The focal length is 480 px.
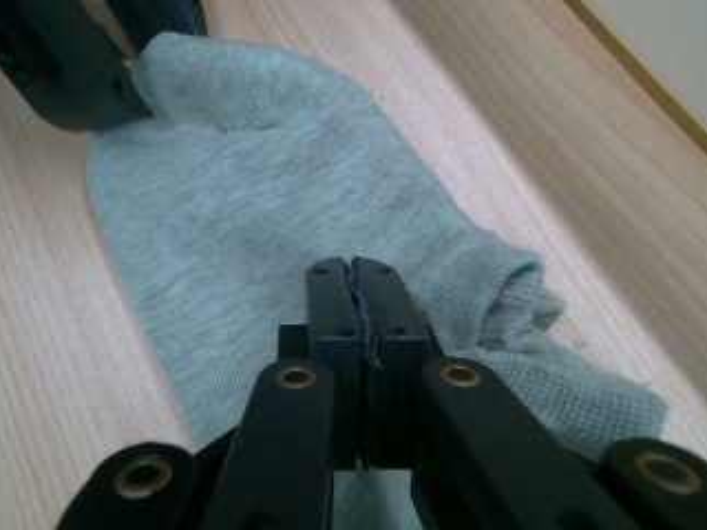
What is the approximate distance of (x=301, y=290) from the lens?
0.101 metres

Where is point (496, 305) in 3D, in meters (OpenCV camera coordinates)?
(0.028, 0.008, 0.099)

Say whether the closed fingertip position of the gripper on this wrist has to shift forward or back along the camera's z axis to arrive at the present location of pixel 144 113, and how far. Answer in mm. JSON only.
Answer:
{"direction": "back", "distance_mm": 18}

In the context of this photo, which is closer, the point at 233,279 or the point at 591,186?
the point at 233,279

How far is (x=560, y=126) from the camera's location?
134 mm

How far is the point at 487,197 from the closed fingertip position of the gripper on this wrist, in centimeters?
4.6

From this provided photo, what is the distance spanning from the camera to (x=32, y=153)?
0.123m

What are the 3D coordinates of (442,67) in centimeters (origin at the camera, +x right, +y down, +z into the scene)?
(2.5, -5.6, 13.8)

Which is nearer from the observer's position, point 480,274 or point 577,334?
point 480,274

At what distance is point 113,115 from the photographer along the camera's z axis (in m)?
0.090

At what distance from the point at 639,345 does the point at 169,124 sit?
0.402 feet

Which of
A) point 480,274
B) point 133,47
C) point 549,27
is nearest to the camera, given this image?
point 480,274

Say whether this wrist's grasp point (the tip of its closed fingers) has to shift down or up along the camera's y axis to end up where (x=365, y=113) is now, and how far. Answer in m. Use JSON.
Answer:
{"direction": "up", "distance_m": 0.042}

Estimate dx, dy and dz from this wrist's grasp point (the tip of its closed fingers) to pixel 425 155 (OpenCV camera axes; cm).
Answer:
(2.1, -3.5, 1.7)

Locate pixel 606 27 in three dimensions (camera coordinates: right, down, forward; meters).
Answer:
(0.069, -0.065, 0.138)

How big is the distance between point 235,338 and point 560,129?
0.102m

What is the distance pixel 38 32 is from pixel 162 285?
5.5cm

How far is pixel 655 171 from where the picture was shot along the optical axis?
0.132 meters

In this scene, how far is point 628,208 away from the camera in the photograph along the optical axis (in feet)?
0.421

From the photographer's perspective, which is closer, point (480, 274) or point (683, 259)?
point (480, 274)

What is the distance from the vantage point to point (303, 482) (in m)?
0.048

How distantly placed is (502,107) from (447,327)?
6.9cm

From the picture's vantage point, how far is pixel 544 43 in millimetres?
142

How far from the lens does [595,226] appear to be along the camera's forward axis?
126 mm

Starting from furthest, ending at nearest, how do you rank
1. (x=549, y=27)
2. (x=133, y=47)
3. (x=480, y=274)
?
1. (x=549, y=27)
2. (x=133, y=47)
3. (x=480, y=274)

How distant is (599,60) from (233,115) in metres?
0.104

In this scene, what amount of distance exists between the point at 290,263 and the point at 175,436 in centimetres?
4.3
